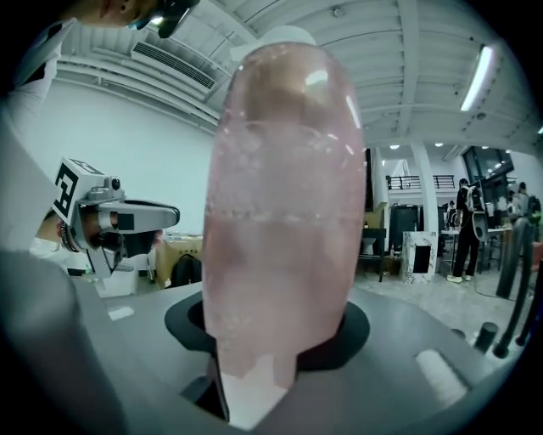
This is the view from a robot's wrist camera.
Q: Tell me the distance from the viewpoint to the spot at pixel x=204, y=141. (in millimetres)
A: 1905
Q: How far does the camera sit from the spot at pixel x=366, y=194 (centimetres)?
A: 320.7
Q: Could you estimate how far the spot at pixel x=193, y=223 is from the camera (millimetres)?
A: 1794
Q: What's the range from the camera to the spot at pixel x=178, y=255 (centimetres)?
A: 99.2
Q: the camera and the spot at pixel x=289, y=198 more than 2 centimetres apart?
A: yes
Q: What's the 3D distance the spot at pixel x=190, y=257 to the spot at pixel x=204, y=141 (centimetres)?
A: 191.8
